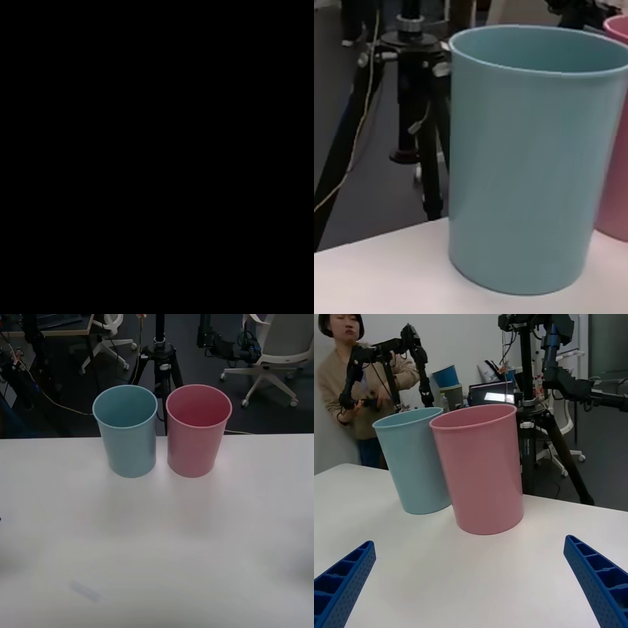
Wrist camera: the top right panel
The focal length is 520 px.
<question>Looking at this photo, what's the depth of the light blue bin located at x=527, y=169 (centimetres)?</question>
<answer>It's about 43.9 cm away.</answer>
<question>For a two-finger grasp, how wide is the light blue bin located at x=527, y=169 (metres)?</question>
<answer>The light blue bin located at x=527, y=169: about 0.142 m.</answer>
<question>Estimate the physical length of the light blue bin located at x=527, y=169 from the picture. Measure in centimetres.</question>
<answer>Roughly 26.8 cm at its longest.</answer>
